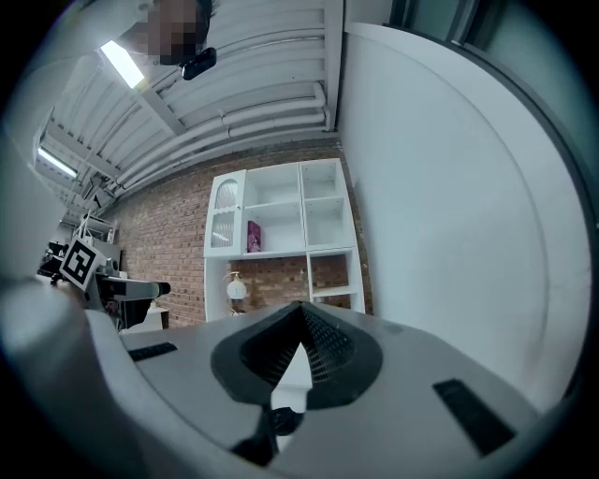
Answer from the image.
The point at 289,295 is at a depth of 107 cm.
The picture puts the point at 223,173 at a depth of 142 cm.
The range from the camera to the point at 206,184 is 141 cm.
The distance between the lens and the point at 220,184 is 99 cm.
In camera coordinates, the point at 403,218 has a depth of 57 cm.
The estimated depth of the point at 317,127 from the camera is 126 cm.
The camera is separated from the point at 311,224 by 110 cm.
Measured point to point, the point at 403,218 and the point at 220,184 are 124 cm apart.
